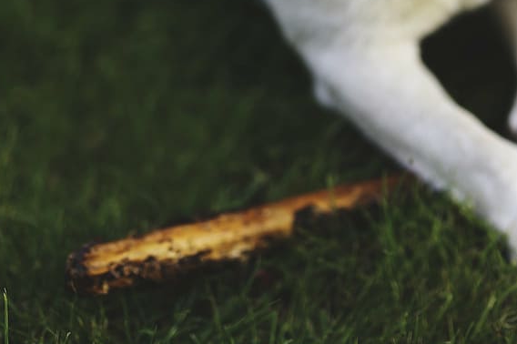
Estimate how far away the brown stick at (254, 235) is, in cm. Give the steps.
Endpoints: (67, 271), (398, 188)
Real size ≈ 12.8 cm
Apparent size = √((398 - 67)² + (271 - 188)²) = 341 px
Focal length ≈ 1720 px
Distance = focal length × real size / apparent size = 1720 × 12.8 / 341 = 64.6 cm
